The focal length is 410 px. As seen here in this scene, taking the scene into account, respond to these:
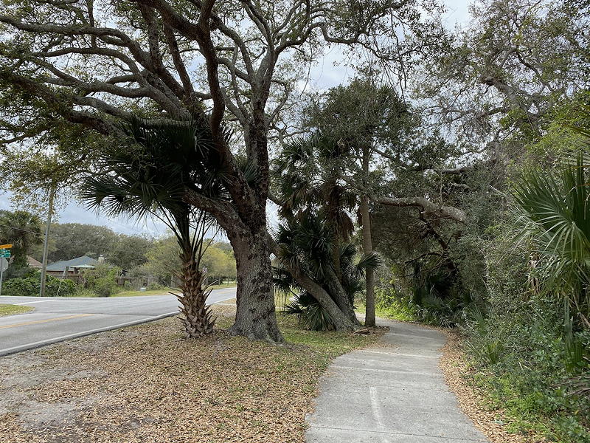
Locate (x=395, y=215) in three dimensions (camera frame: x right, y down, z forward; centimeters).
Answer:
(393, -24, 1605)

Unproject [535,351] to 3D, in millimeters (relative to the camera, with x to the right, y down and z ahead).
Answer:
(3021, 1638, 5176)

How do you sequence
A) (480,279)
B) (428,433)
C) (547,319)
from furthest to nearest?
(480,279) → (547,319) → (428,433)

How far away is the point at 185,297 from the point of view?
29.4 feet

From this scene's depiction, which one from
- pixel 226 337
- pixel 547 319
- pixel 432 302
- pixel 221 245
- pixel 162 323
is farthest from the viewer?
pixel 221 245

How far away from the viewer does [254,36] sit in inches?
528

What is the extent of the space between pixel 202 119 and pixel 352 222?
789 cm

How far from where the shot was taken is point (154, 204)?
7270 millimetres

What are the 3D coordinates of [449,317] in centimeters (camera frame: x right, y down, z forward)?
(577, 356, 1535)

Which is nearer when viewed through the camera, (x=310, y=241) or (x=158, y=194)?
(x=158, y=194)

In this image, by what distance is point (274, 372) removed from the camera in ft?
21.2

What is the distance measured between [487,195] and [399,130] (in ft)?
12.0

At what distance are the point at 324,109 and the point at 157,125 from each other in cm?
674

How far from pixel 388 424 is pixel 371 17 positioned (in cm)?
712

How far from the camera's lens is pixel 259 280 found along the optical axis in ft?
28.8

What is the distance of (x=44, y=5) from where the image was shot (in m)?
9.21

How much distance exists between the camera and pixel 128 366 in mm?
6758

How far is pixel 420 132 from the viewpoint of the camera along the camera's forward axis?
525 inches

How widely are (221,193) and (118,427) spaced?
5400 mm

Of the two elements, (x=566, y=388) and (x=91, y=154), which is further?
(x=91, y=154)

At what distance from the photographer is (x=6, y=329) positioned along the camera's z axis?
10.7 metres

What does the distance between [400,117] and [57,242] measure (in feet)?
198
